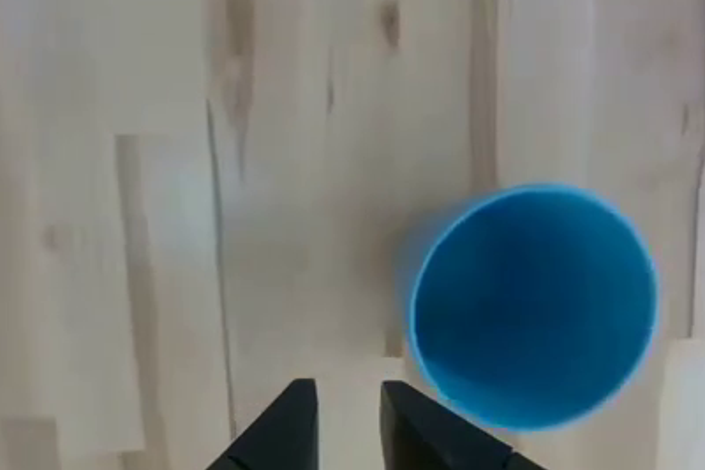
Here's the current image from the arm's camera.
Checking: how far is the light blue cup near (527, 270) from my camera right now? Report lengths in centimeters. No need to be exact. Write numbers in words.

twenty-five centimetres

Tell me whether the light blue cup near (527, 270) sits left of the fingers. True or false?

false

